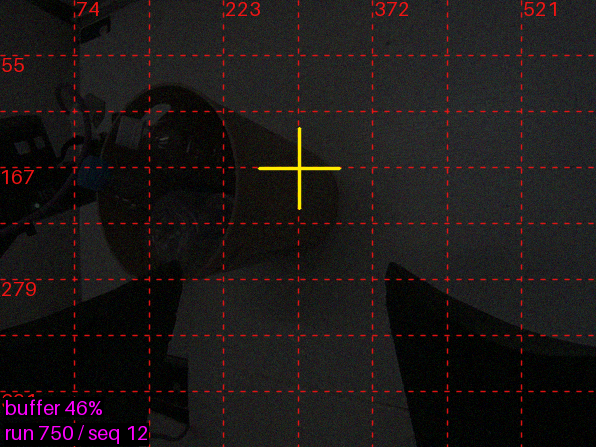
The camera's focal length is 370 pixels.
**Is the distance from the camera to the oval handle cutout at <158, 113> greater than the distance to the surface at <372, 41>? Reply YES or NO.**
NO

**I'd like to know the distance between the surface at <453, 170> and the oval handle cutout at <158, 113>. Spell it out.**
Thirty-five centimetres

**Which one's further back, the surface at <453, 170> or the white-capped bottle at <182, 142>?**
The surface at <453, 170>

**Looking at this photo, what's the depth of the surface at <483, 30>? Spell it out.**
Forty-three centimetres

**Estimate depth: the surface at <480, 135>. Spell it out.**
Forty-three centimetres

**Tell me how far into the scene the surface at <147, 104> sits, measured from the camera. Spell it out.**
Thirty-seven centimetres

